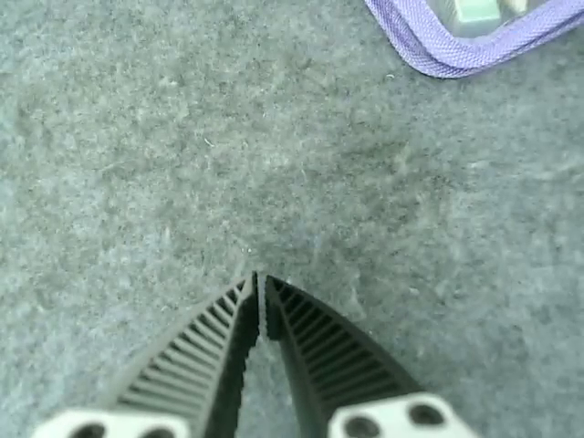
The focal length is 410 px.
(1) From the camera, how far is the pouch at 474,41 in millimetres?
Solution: 165 millimetres
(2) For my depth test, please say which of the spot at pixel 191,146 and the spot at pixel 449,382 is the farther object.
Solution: The spot at pixel 191,146
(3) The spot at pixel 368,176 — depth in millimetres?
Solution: 167 millimetres
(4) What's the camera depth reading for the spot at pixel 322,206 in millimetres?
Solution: 165 millimetres
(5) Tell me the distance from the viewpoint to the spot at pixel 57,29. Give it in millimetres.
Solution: 199 millimetres
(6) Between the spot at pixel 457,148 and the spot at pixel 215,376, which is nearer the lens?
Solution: The spot at pixel 215,376
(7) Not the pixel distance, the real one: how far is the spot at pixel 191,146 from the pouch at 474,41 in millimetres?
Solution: 123 millimetres
